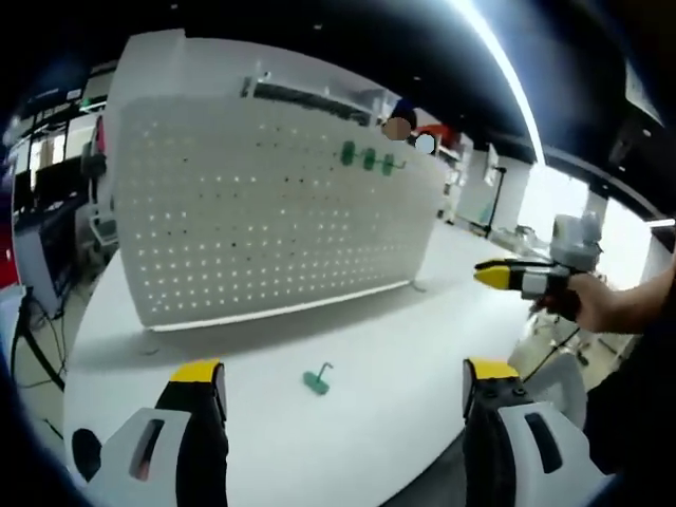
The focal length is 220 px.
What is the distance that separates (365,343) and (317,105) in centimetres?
279.9

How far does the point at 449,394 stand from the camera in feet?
0.988

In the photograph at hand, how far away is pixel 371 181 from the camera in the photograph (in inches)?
16.20

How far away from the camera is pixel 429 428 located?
241mm

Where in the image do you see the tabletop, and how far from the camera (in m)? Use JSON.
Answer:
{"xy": [401, 349], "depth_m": 0.399}

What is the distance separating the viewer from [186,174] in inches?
9.08

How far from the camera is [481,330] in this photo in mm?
486

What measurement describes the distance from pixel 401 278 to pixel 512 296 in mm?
546

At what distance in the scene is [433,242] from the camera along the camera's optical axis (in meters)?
1.193

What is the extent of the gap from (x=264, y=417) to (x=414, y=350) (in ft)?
0.985

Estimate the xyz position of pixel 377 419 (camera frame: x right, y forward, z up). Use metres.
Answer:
(0.050, 0.254, -0.226)

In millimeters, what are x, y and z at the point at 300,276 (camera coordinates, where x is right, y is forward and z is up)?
(-79, 419, -33)

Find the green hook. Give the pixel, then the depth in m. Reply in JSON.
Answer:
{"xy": [318, 380], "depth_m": 0.301}

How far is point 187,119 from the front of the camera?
196 millimetres

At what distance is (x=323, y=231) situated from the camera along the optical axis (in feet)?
1.325

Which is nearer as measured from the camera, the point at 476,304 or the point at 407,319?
the point at 407,319

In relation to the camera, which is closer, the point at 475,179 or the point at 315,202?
the point at 315,202

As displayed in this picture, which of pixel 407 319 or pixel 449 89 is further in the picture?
pixel 449 89

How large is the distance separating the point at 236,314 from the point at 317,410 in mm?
225
